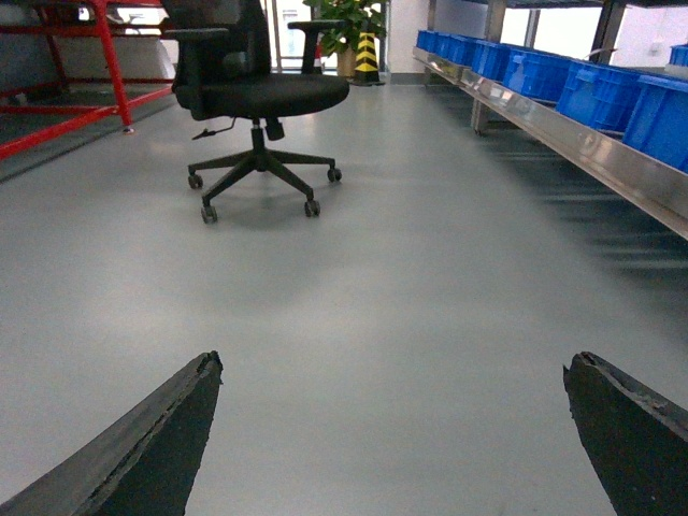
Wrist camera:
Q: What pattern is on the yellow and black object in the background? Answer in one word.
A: Stripes
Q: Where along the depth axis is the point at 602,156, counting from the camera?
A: 1.10 m
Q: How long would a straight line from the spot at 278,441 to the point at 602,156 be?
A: 1.04 m
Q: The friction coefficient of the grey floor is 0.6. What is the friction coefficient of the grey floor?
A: The friction coefficient of the grey floor is 0.6.
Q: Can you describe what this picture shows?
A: A black office chair on wheels stands on a smooth grey floor, with a red metal frame to the left, a row of blue bins on the right and a leafy plant in the background, seen between two dark gripper fingers.
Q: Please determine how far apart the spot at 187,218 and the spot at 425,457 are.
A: 1.22 m
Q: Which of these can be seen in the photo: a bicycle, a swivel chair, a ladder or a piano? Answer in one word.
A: Chair
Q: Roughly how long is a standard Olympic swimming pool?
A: 50 metres
